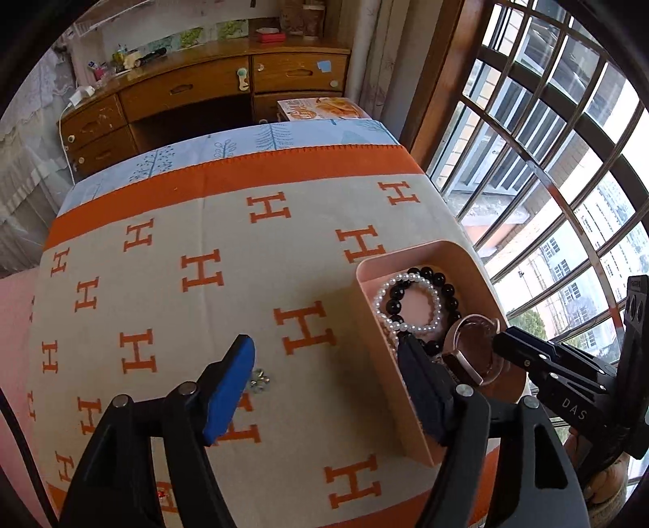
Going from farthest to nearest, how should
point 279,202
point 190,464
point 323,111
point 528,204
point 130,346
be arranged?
point 528,204 → point 323,111 → point 279,202 → point 130,346 → point 190,464

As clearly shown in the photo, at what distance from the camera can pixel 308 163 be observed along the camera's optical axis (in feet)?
1.078

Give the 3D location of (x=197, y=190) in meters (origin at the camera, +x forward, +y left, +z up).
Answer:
(0.289, 0.167, 0.113)

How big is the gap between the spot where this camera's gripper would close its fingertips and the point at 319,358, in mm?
88

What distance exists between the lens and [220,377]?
0.082 meters

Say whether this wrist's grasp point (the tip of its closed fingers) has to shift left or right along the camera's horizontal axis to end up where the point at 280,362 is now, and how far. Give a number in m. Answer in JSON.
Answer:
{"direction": "left", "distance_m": 0.037}

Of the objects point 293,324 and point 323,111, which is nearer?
point 293,324

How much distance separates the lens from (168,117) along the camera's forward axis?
2.231ft

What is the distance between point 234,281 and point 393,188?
0.239m

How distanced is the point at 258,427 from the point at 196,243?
0.199 metres

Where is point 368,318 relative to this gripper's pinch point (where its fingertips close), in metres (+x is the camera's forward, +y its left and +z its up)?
(0.062, -0.036, 0.002)

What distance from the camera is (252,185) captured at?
29.8cm

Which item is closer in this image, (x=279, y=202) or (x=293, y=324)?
(x=293, y=324)

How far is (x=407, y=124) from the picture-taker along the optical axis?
0.701m

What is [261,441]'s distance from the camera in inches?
6.71

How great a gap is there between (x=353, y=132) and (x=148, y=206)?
353 mm

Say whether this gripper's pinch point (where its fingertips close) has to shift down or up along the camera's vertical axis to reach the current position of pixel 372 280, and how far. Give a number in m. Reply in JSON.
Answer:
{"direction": "up", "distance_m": 0.030}

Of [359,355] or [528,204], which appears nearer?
[359,355]

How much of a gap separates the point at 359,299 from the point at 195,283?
0.533ft

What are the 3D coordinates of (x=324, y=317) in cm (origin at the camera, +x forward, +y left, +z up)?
(22.8, -0.1, -3.8)

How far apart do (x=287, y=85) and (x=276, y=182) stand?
2.201 feet

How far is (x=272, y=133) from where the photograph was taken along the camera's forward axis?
0.366m

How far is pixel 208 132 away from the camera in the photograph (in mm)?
817

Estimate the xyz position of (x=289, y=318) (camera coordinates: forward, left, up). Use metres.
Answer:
(0.225, 0.030, -0.038)

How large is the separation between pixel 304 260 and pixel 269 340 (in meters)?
0.088

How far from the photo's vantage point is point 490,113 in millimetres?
455

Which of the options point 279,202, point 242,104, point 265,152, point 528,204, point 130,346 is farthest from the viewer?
point 528,204
